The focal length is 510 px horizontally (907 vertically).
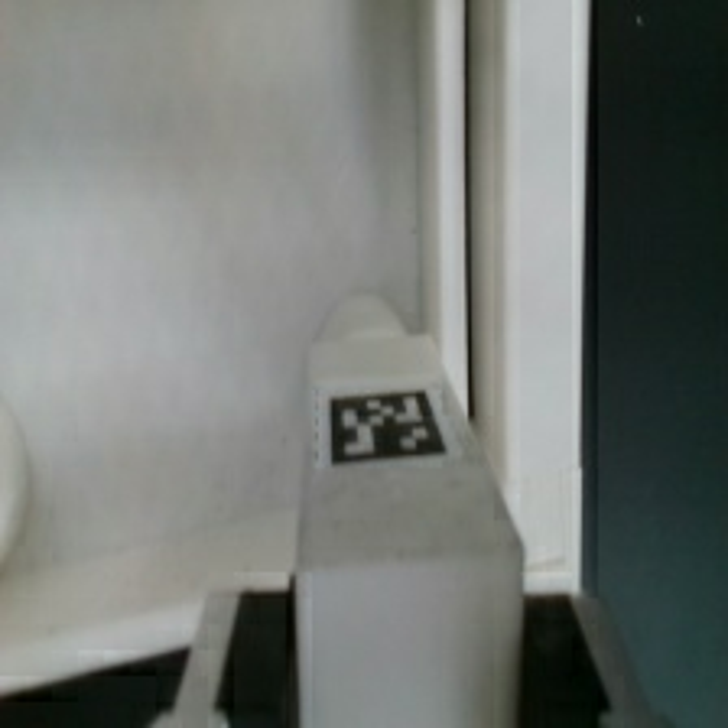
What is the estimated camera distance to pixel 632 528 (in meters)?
0.175

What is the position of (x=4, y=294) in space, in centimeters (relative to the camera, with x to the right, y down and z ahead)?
(-10.0, -1.0, 14.2)

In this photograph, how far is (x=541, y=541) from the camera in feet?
0.455

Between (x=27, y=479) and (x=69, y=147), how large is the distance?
0.185ft

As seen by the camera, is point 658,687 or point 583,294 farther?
point 658,687

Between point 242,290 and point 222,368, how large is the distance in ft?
0.047

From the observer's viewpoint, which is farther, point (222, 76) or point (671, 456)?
point (671, 456)

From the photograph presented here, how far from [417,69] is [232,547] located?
94 millimetres

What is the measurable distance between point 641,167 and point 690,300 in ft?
0.102

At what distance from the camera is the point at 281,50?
0.456 feet

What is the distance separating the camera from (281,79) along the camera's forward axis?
5.52 inches

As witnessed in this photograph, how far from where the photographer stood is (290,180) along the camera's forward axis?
0.474ft

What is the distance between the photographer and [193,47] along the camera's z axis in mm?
137

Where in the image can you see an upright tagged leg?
(398, 489)

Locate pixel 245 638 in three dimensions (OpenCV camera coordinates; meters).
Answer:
(-0.018, 0.023, 0.077)

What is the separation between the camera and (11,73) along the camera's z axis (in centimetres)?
13.4

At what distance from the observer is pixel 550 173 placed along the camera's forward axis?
123mm

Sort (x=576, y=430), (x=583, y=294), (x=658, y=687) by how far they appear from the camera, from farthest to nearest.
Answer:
(x=658, y=687) > (x=583, y=294) > (x=576, y=430)
